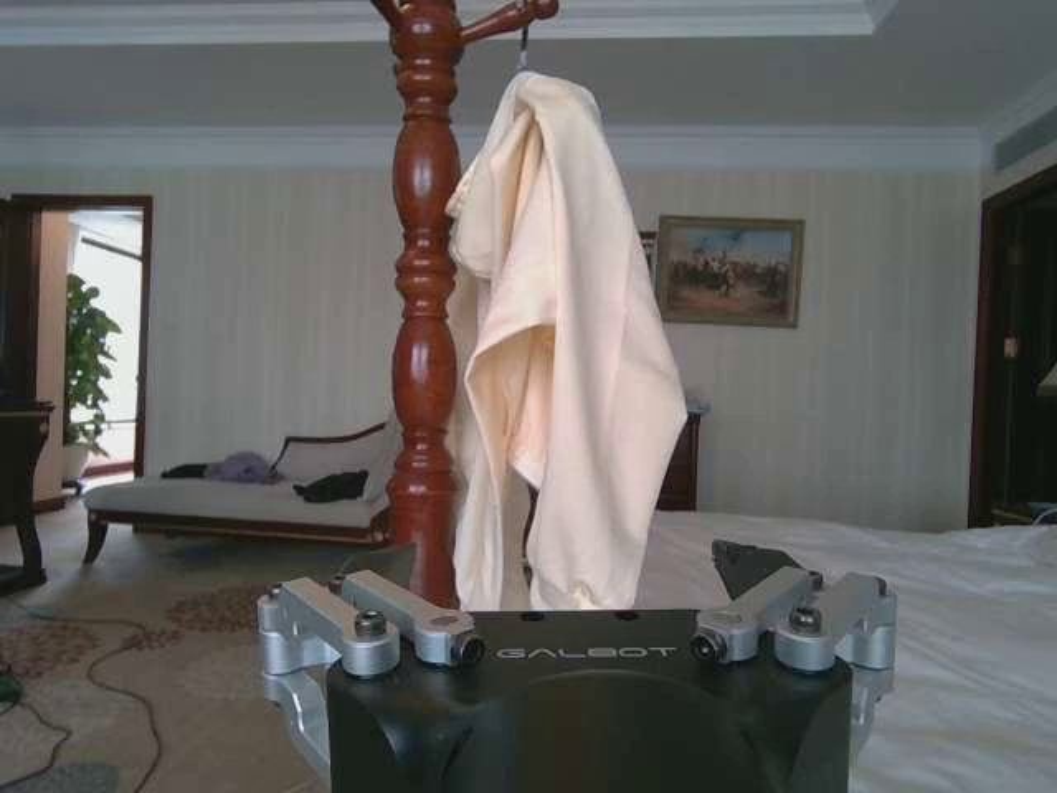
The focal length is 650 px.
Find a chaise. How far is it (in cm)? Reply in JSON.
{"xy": [210, 508], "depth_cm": 325.7}
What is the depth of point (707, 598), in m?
1.032
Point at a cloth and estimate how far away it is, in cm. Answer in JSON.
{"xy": [243, 466], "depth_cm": 366.8}
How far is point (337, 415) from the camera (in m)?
3.968
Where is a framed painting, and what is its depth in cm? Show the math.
Location: (729, 271)
Edges: (727, 323), (731, 219)
Size in the image = sqrt((731 - 727)**2 + (323 - 219)**2) = 104 px
True size ~ 60.1 cm
Depth = focal length * true size / size in the image = 650 * 60.1 / 104 = 375.6 cm
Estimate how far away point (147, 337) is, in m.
4.076
